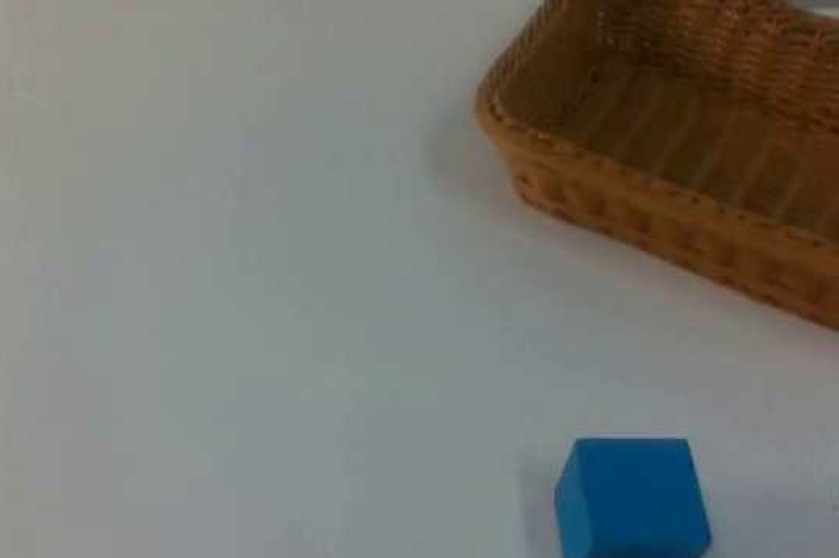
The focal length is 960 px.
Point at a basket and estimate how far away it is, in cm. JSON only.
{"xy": [670, 126], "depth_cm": 59.0}
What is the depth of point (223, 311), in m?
0.51
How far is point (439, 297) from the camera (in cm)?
52.4
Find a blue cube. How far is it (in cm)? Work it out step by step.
Pixel: (631, 516)
Edges: (557, 514), (706, 514)
Size in pixels = 706 - 557 = 149 px
Actual size: about 6.5 cm
Depth = focal length * actual size / size in pixels = 960 * 6.5 / 149 = 41.9 cm
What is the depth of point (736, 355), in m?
0.51
